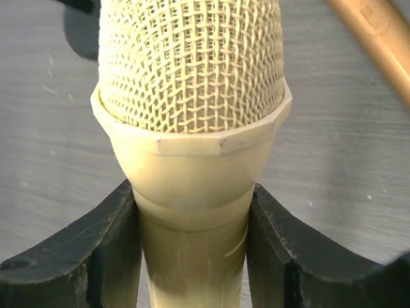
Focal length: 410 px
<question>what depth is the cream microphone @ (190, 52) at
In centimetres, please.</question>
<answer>about 8.7 cm</answer>
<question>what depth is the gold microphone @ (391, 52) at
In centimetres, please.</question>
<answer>about 26.4 cm</answer>
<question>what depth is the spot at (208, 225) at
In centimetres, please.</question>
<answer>about 11.3 cm</answer>
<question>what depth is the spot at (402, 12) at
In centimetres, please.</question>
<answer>about 28.8 cm</answer>
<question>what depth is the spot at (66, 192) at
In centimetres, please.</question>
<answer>about 48.2 cm</answer>
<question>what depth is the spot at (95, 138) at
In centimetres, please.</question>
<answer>about 45.9 cm</answer>
